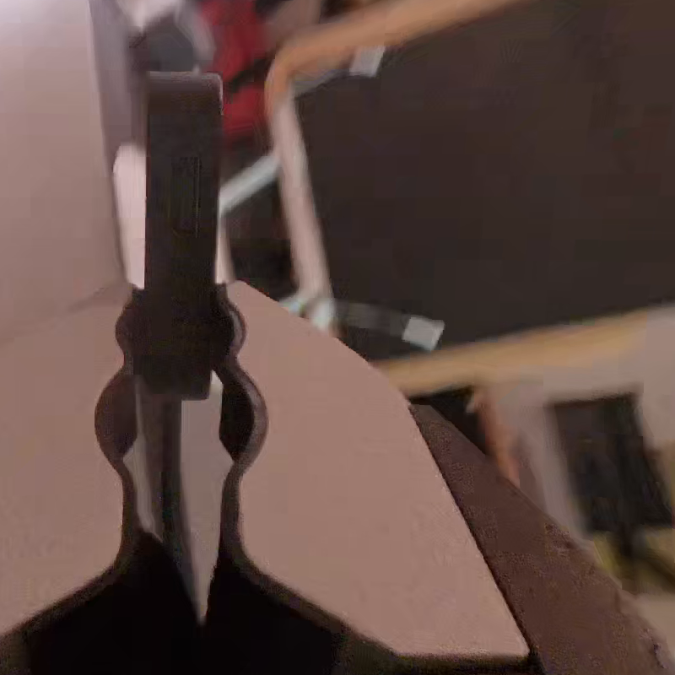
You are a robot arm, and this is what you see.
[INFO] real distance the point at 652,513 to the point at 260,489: 249 centimeters
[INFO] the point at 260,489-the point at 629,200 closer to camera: the point at 260,489
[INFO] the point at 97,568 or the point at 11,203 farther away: the point at 11,203
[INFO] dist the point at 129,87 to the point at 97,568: 71 centimeters
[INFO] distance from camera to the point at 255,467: 8 centimeters
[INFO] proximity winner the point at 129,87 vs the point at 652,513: the point at 129,87
